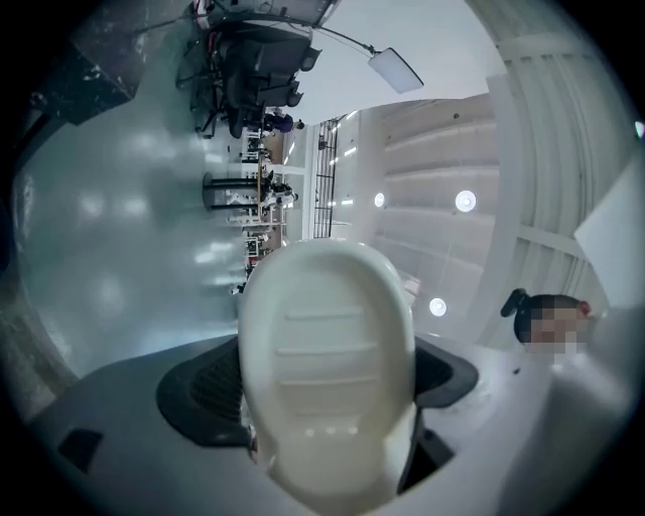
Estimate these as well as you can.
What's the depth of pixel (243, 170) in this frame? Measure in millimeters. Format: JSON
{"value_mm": 4650}
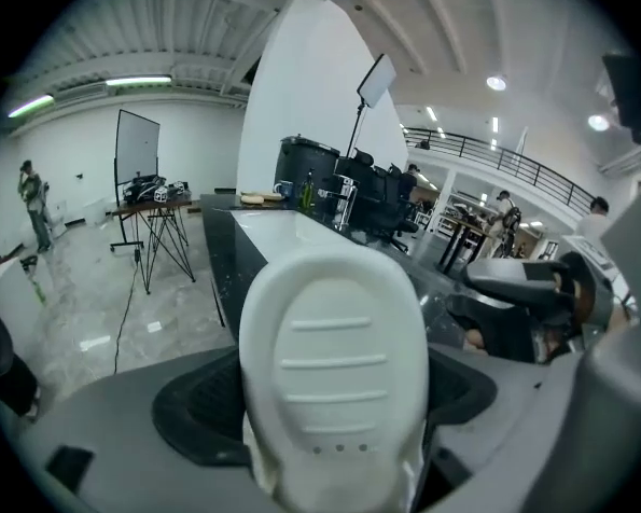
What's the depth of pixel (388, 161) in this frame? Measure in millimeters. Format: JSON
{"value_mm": 3179}
